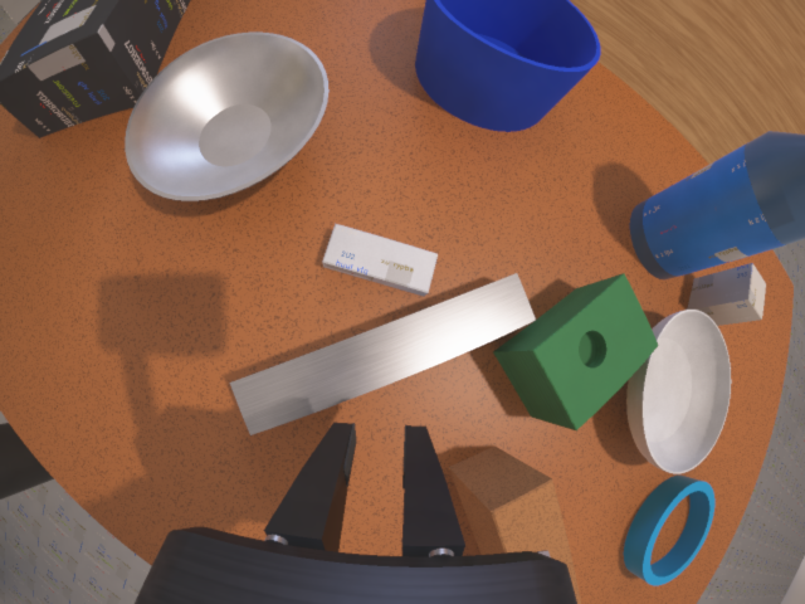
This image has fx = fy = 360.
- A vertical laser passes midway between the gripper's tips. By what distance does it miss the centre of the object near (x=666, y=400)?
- 21 cm
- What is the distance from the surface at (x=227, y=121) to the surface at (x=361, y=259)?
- 13 cm
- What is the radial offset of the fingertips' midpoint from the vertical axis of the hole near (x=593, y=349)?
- 11 cm
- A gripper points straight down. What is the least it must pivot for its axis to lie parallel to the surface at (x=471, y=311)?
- 90°
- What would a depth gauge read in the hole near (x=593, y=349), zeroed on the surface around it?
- 1 cm
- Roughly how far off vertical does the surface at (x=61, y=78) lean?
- 0°
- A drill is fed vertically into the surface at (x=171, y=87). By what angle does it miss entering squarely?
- 48°
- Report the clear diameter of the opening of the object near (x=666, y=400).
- 11 cm
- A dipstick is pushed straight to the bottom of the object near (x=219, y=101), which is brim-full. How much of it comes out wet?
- 3 cm
